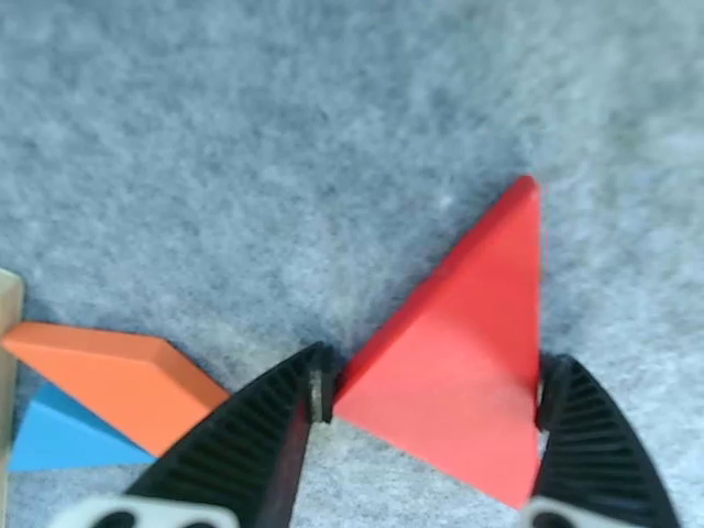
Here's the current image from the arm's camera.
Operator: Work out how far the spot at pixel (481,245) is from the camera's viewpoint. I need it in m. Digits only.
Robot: 0.092
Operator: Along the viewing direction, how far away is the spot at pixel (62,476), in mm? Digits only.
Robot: 150
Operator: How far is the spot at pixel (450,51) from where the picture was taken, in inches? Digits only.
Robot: 3.3
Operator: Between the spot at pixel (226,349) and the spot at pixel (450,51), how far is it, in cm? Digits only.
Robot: 8.2
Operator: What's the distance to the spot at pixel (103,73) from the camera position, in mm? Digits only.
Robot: 88
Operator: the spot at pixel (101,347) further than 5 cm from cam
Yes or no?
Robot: yes
